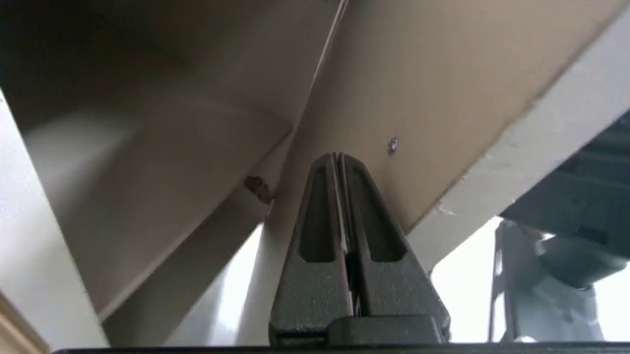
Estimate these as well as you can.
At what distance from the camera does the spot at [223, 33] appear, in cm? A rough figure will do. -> Around 42 cm
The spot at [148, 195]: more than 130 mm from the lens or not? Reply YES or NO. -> YES
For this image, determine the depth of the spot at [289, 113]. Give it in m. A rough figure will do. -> Around 0.47 m
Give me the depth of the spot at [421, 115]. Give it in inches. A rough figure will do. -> Around 5 in
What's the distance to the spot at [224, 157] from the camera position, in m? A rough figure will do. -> Around 0.39 m
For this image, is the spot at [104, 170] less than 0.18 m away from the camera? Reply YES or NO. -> NO
